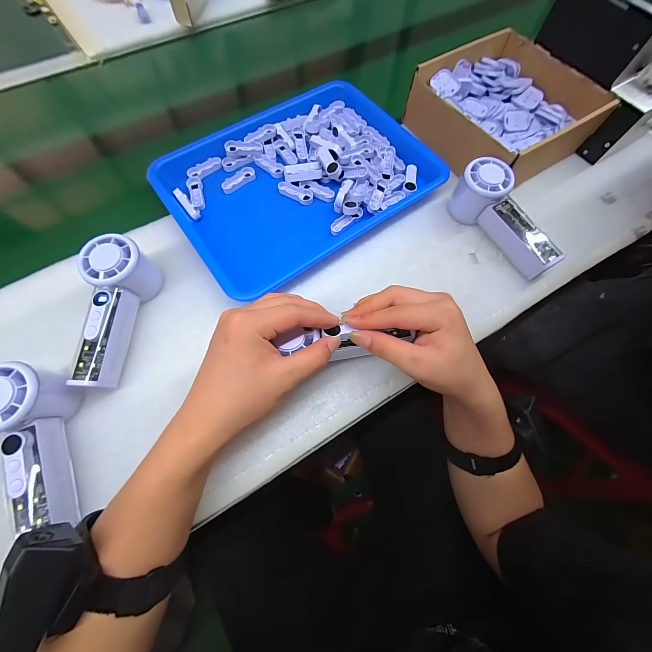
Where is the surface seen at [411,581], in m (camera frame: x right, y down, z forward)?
(0.110, 0.329, 0.369)

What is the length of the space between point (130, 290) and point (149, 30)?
0.56 m

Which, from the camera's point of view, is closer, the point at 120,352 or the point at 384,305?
the point at 384,305

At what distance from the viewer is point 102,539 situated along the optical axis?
0.20m

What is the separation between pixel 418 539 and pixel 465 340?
1.012 ft

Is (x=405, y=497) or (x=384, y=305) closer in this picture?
(x=384, y=305)

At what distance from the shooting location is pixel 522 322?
0.44 metres

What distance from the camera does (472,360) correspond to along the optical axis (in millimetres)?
248

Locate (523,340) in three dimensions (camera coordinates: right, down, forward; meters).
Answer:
(0.315, 0.022, 0.453)

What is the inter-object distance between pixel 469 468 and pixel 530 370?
0.26m

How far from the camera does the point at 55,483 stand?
24.2cm

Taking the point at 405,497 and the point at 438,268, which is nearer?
the point at 438,268

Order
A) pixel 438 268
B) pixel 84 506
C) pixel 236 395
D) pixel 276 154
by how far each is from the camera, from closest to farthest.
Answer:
1. pixel 236 395
2. pixel 84 506
3. pixel 438 268
4. pixel 276 154

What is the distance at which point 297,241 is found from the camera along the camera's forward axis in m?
0.36

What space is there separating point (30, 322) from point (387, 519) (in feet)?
1.78

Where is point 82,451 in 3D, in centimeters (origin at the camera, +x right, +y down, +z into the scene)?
(-23.4, 12.1, 27.6)

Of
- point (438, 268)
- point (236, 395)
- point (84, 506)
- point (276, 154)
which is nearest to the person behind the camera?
point (236, 395)

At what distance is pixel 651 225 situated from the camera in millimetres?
383

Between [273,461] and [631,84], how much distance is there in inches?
25.33

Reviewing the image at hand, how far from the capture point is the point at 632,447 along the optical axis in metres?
0.40

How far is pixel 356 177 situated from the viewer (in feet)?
1.25

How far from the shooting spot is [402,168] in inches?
15.87

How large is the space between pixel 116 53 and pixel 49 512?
2.348ft
